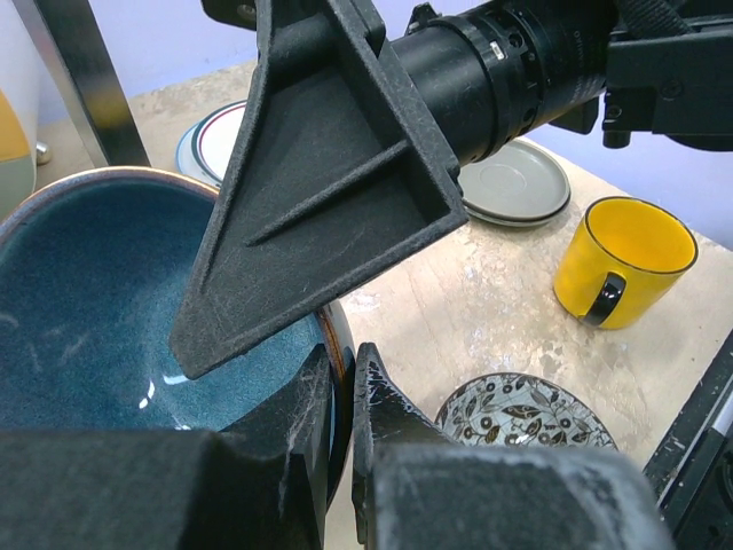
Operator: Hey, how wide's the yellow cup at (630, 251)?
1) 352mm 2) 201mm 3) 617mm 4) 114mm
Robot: 4
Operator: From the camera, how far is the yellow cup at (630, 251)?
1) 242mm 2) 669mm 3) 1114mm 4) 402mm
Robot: 4
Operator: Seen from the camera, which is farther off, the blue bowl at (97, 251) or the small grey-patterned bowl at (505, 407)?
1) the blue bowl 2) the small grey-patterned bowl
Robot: 2
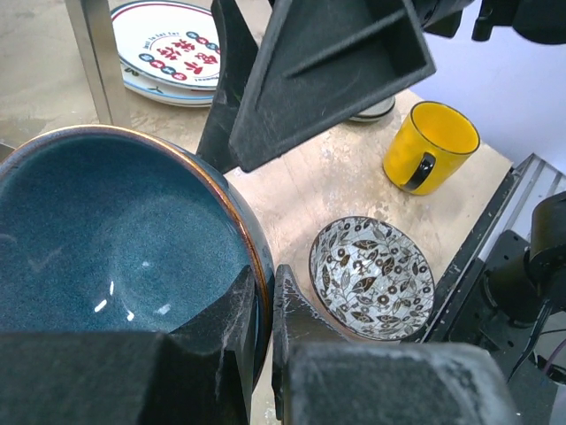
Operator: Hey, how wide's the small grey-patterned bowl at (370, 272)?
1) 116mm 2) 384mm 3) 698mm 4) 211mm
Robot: 1
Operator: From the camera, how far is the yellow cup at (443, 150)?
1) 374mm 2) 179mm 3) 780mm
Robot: 1
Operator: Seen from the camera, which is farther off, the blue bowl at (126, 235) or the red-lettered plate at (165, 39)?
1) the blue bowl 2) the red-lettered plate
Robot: 2
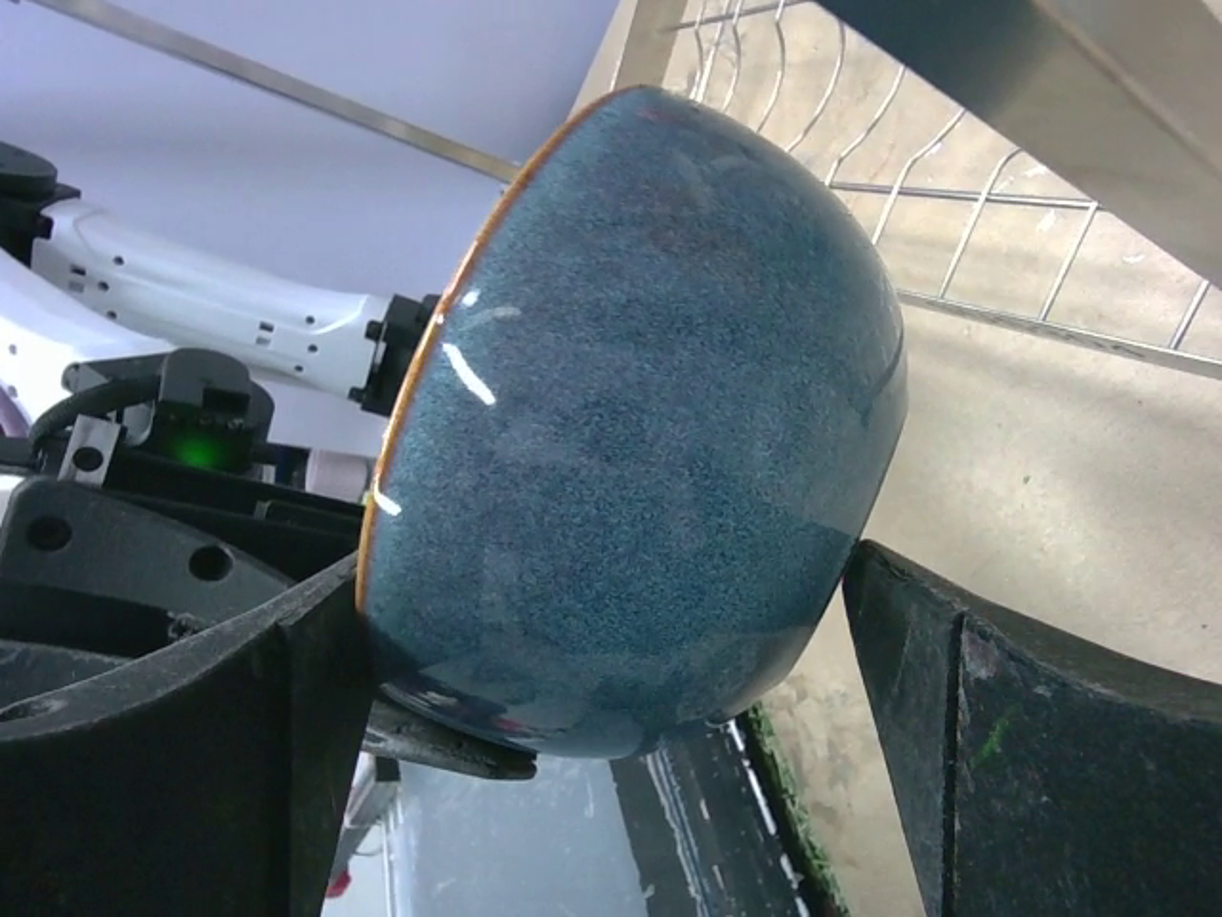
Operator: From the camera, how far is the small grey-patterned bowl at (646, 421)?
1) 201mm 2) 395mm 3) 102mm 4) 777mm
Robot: 3
